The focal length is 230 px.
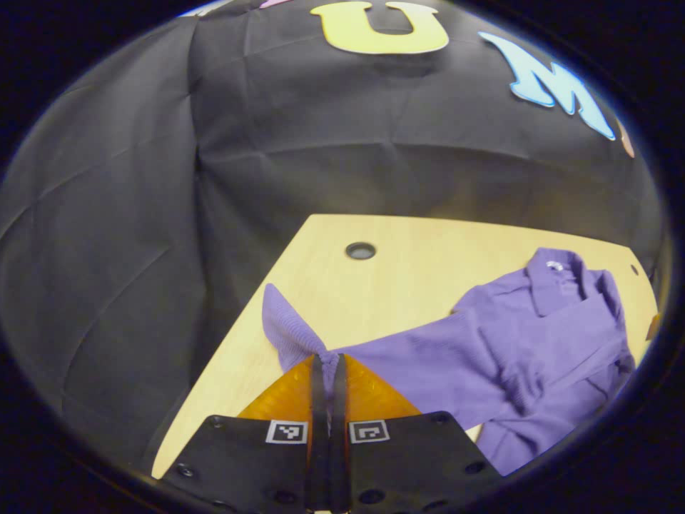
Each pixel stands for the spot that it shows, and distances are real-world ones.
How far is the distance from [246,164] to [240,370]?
0.575 metres

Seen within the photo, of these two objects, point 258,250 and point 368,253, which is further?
point 258,250

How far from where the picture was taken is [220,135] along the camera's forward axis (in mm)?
501

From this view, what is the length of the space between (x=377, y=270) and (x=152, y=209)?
565 millimetres

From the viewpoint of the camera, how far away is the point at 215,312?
2.293ft

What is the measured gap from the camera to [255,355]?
23.4cm

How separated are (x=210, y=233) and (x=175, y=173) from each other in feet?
0.888

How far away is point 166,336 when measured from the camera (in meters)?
0.441

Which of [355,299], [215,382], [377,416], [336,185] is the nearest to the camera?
[377,416]

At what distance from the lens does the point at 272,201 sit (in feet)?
1.984

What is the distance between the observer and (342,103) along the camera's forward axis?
0.403 meters

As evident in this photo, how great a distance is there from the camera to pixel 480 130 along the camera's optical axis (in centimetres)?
36.3

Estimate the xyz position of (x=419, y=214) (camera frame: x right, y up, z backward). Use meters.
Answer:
(0.192, 0.120, -0.537)

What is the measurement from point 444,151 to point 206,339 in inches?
36.15

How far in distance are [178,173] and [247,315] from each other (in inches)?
21.23

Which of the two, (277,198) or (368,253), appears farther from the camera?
(277,198)

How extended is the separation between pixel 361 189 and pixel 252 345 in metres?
0.453

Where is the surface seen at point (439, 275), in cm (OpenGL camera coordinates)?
(16.2, -3.5, -35.6)

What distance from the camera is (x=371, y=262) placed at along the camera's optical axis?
40.8 cm

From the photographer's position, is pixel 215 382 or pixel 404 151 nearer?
pixel 215 382

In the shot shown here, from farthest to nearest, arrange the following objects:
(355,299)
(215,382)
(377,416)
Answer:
(355,299), (215,382), (377,416)

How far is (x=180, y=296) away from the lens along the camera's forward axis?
52.2cm

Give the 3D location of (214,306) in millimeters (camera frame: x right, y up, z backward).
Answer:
(-454, -200, -703)
